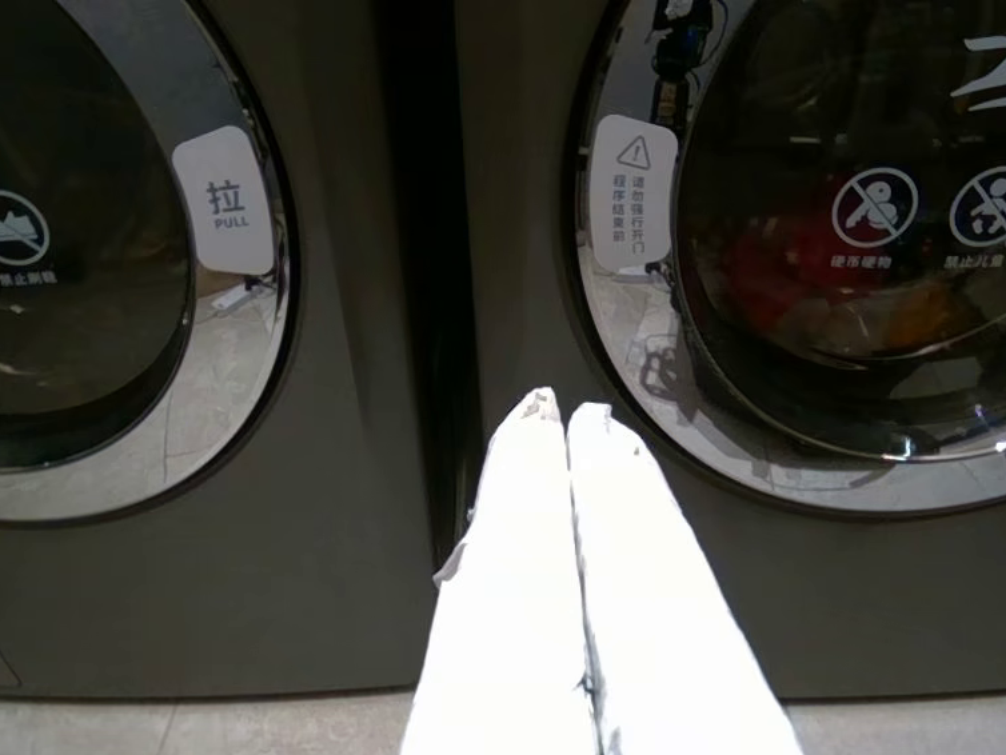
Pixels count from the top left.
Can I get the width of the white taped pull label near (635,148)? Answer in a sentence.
The span of the white taped pull label near (635,148) from edge to edge is 5.3 centimetres.
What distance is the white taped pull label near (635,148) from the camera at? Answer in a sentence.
Relative to the camera, the white taped pull label near (635,148) sits at a depth of 55.9 centimetres.
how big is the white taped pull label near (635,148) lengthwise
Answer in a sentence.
Measured along its longest side, the white taped pull label near (635,148) is about 9.7 centimetres.
